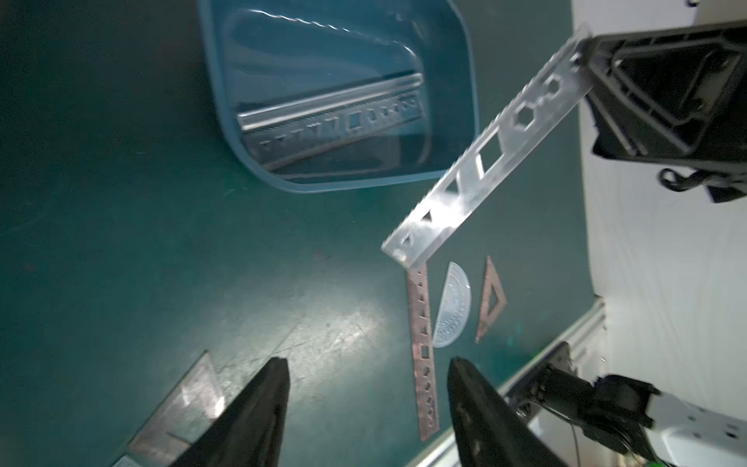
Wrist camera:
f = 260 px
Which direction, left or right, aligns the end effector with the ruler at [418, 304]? Right
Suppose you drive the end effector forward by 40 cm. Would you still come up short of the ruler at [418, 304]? No
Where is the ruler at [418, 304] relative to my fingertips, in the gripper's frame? 5.9 cm to the right, 13.5 cm down, 18.4 cm forward
